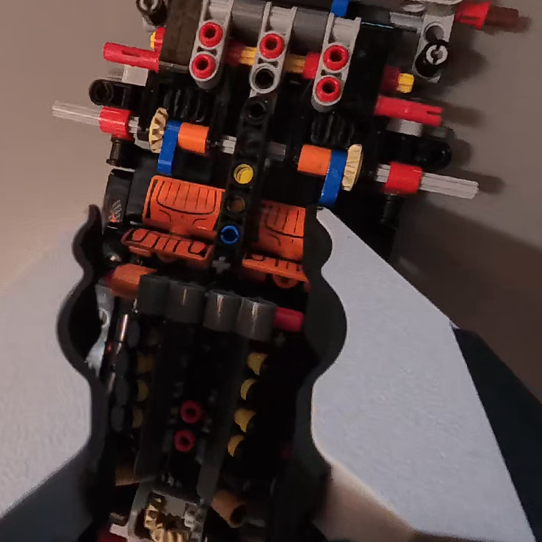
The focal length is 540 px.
Operator: what's the real distance pixel (160, 357) to pixel (203, 431)
A rough figure will do.
Robot: 2 centimetres
Operator: From where the camera stands, is pixel (4, 252) or pixel (160, 357) closer?
Robot: pixel (160, 357)
Operator: Give the 3D distance separating pixel (536, 260) and pixel (4, 252). A rough figure will do.
Robot: 18 centimetres
Operator: Does pixel (506, 293) sit beyond the 10 centimetres mark from the camera? True or false?
Robot: true
